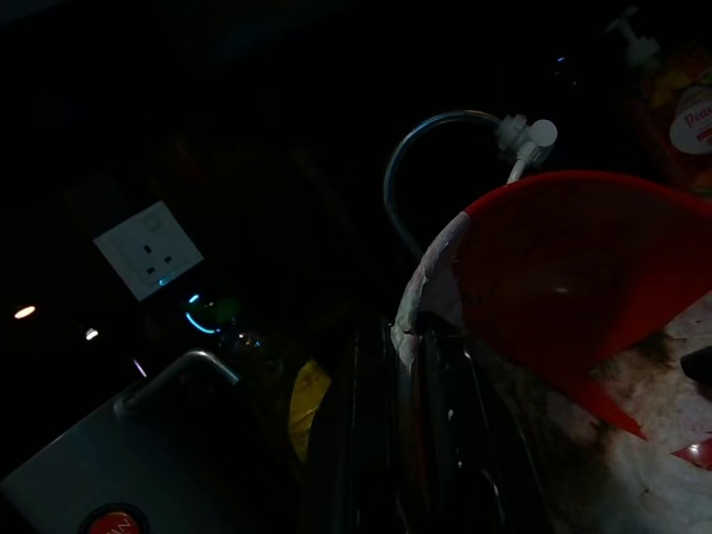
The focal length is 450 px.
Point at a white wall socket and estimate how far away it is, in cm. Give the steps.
Position in the image: (147, 249)
Opposite edges: (117, 270), (181, 227)
Span in the image = sqrt((181 - 117)^2 + (270 - 227)^2) = 77 px
Physical span ≈ 7.8 cm
Depth = focal length * physical span / span in the image = 450 * 7.8 / 77 = 45.6 cm
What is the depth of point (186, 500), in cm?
34.7
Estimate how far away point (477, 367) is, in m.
0.083
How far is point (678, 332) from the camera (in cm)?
13.3
